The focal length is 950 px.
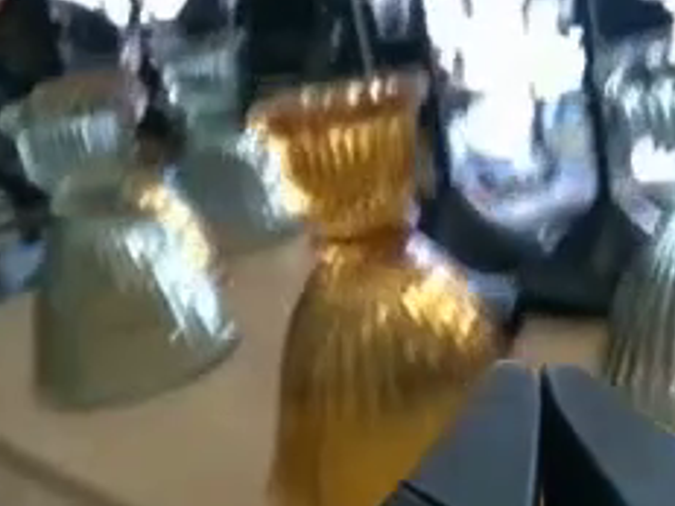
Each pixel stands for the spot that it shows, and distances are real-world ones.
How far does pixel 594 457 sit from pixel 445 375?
5.07 inches

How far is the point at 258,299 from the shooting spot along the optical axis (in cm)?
37.0

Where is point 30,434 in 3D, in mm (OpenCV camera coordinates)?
(-90, 54, 299)

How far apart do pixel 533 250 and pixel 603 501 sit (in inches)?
10.28

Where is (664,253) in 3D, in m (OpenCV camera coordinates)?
(0.066, 0.000, 0.185)

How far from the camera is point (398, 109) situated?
0.20 meters

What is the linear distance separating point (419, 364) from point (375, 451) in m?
0.02

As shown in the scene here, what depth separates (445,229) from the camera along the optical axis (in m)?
0.35

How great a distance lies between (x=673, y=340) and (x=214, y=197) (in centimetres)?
29.3

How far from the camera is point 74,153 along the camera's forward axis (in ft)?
1.01

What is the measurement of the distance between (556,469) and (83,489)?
20.0cm

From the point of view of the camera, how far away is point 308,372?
0.716 ft

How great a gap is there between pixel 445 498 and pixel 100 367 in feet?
0.81

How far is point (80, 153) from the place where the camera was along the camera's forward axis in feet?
1.01

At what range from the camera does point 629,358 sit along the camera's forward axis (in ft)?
0.62

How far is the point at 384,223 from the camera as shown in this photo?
0.21m

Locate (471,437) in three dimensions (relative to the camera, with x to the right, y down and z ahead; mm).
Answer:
(12, 16, 85)

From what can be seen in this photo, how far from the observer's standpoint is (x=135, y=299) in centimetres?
31.2
